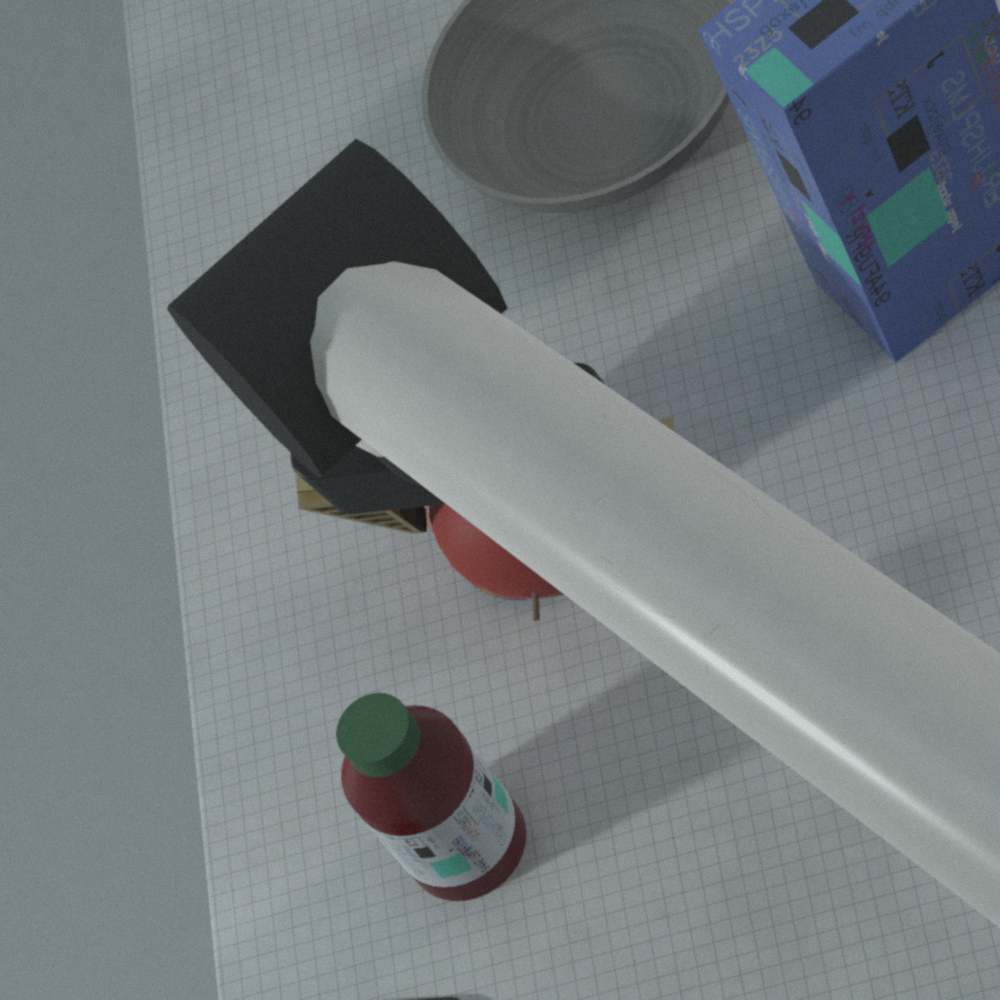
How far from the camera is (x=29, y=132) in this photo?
2.72 meters

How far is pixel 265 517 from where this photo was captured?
1.51 m

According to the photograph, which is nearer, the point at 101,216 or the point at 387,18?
the point at 387,18

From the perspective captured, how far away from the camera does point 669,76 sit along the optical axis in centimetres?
155.6

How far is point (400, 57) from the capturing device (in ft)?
5.33

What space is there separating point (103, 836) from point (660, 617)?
1.52 metres

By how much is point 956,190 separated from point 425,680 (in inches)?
11.95

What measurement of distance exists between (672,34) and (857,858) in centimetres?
42.8

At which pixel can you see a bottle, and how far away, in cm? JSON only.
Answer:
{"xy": [429, 797], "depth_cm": 131.6}

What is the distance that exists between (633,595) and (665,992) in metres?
0.48

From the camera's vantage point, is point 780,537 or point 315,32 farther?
point 315,32

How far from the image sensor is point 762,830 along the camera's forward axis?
4.435ft

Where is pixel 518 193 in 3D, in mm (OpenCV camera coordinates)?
(8, -139, 1535)

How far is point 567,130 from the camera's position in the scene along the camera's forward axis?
156.1 centimetres

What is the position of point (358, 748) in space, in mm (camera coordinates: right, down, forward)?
(-54, 96, 1304)

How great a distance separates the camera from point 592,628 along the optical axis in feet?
4.68

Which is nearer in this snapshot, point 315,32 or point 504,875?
point 504,875

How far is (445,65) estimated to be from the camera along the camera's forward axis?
5.132 feet
